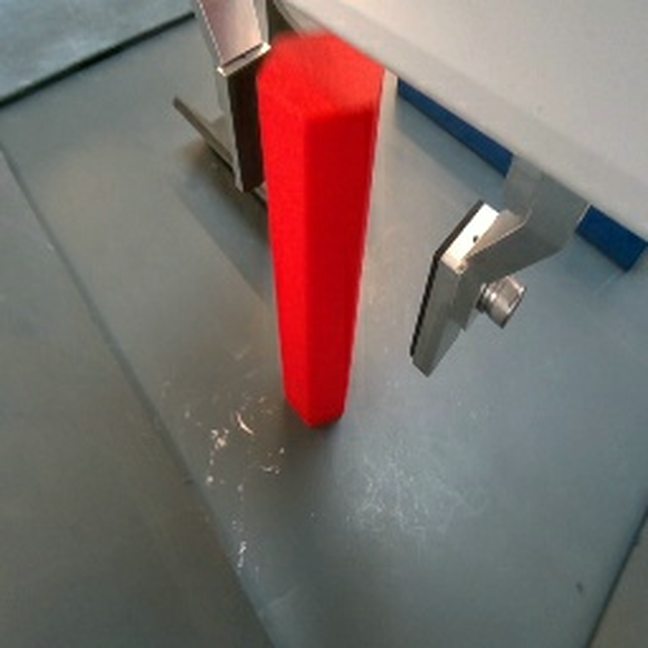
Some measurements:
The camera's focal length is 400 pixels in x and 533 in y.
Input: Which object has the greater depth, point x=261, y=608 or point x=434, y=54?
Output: point x=261, y=608
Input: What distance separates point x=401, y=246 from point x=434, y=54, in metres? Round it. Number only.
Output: 0.22
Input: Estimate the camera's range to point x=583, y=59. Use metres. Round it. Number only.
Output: 0.06
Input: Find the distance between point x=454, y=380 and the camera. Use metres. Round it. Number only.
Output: 0.24
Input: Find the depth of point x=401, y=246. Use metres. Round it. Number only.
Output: 0.29
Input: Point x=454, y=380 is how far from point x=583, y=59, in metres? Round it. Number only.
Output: 0.20
